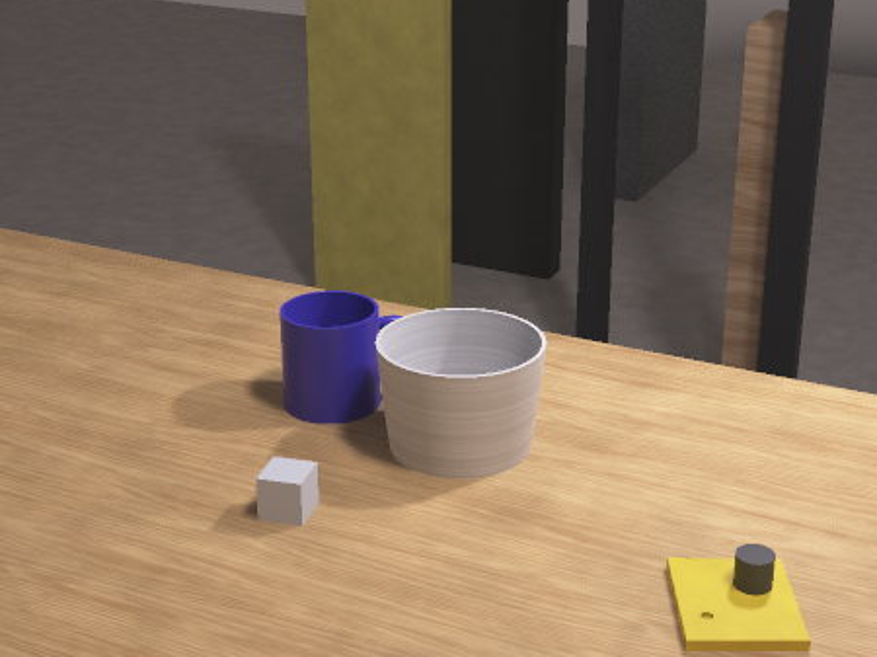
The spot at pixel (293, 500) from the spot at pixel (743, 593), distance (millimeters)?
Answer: 317
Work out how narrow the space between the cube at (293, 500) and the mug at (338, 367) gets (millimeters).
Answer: 118
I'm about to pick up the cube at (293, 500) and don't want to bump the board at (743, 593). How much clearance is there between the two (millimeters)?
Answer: 257
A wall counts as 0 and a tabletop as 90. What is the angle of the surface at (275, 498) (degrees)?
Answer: 0
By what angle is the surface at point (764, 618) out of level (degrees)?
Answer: 0
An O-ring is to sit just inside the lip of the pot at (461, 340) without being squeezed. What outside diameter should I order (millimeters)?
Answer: 124
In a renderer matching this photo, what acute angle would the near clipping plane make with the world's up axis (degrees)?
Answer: 23
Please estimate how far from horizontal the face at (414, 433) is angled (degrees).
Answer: 83
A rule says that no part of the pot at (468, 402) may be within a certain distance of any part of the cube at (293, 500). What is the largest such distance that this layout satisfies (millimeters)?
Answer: 78
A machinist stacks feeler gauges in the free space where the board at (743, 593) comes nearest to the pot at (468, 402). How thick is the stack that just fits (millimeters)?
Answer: 169
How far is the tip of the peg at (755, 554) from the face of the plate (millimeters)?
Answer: 23
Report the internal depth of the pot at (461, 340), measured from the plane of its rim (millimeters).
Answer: 83
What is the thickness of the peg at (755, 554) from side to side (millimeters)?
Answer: 26
